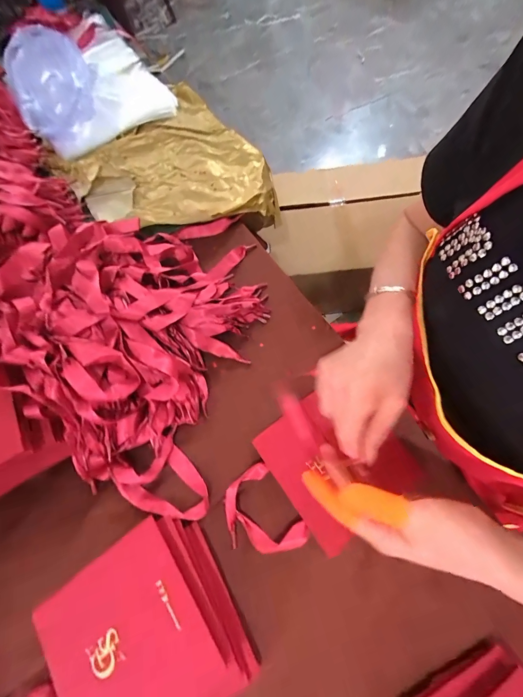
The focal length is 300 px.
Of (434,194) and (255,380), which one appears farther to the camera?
(255,380)

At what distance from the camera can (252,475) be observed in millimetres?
333

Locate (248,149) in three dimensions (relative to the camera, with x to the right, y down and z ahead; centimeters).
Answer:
(-2.4, -37.3, 55.3)

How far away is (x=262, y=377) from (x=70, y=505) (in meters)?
0.272

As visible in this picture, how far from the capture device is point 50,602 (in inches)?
11.22

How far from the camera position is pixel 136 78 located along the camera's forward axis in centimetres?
62.2

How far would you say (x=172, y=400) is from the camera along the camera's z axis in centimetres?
36.2

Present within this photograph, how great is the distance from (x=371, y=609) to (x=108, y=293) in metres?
0.491

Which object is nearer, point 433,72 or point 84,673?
point 84,673

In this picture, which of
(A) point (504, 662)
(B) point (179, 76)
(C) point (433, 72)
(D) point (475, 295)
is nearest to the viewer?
(D) point (475, 295)

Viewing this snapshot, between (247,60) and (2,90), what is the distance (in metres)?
1.631

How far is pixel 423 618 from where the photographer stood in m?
0.307

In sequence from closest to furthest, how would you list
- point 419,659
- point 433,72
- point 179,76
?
point 419,659, point 433,72, point 179,76

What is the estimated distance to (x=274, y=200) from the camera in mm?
578

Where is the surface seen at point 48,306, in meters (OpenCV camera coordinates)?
(-0.266, -0.052, 0.368)

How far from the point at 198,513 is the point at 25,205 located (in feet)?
1.582

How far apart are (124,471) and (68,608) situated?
0.122m

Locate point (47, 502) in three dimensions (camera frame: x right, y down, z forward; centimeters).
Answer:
(-25.3, 18.2, 35.1)

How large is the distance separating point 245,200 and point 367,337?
0.363 metres

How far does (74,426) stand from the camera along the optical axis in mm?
332

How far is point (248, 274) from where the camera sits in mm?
455

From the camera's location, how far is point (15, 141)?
504mm

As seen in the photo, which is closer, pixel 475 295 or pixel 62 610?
pixel 475 295
